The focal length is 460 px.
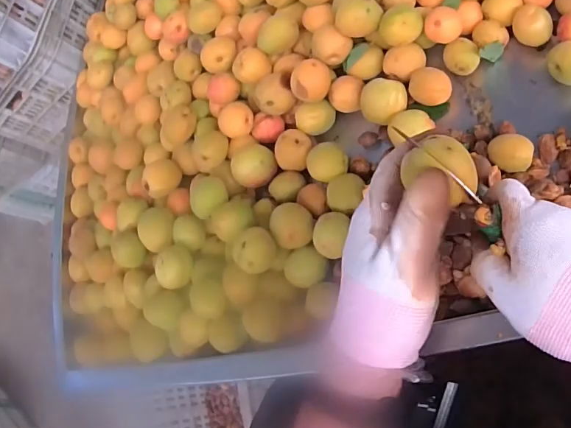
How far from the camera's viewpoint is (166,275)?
1.535 feet

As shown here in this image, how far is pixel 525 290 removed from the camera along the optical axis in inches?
8.35

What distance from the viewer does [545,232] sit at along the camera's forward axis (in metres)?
0.210

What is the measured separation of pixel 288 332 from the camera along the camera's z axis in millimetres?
427

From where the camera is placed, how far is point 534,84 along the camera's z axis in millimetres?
386

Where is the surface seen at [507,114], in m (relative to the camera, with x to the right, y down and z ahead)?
(0.207, -0.098, 0.389)

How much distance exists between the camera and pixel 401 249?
0.242 meters

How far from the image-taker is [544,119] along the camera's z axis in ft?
1.225

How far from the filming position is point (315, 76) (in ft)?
1.452

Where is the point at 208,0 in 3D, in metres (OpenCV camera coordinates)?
(-0.124, -0.284, 0.572)

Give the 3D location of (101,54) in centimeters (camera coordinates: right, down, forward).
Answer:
(-31.5, -24.7, 66.3)

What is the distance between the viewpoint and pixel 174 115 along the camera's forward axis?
54.9 cm
